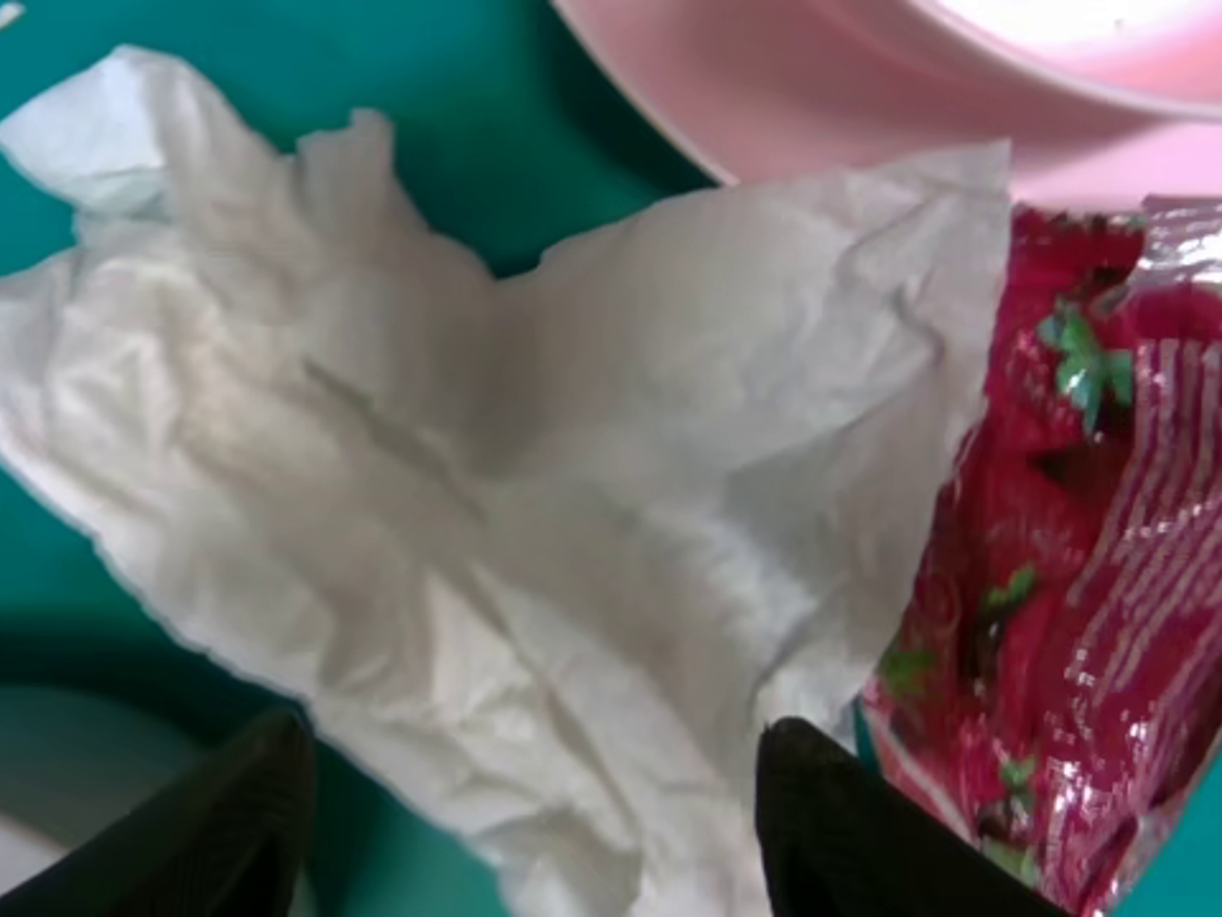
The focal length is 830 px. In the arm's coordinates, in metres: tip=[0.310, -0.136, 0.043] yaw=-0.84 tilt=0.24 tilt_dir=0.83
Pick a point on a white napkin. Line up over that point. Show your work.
White napkin: at (523, 510)
Spot straight below the gripper: (536, 677)
Error right in the image ~ -0.002 m
Error up in the image ~ 0.023 m
Image right, in the arm's axes = (cos(yaw), sin(yaw)) = (cos(-0.84), sin(-0.84)) = (0.667, -0.745)
Image up, in the arm's axes = (-sin(yaw), cos(yaw)) = (0.745, 0.667)
Move = error right * image right + error up * image up = -0.002 * (0.667, -0.745) + 0.023 * (0.745, 0.667) = (0.016, 0.017) m
New position = tip + move = (0.310, -0.136) + (0.016, 0.017) = (0.326, -0.119) m
Distance to move = sqrt(0.016**2 + 0.017**2) = 0.023 m
Lined up before the move (within 0.02 m)? 0.023 >= 0.02, so no
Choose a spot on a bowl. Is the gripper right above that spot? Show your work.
Bowl: at (1167, 59)
Spot straight below the gripper: (536, 677)
Error right in the image ~ 0.083 m
Error up in the image ~ 0.083 m
Image right, in the arm's axes = (cos(yaw), sin(yaw)) = (cos(-0.84), sin(-0.84)) = (0.667, -0.745)
Image up, in the arm's axes = (-sin(yaw), cos(yaw)) = (0.745, 0.667)
Move = error right * image right + error up * image up = 0.083 * (0.667, -0.745) + 0.083 * (0.745, 0.667) = (0.117, -0.006) m
New position = tip + move = (0.310, -0.136) + (0.117, -0.006) = (0.427, -0.142) m
Distance to move = sqrt(0.117**2 + (-0.006)**2) = 0.117 m
Lined up (within 0.02 m)? 0.117 >= 0.02, so no
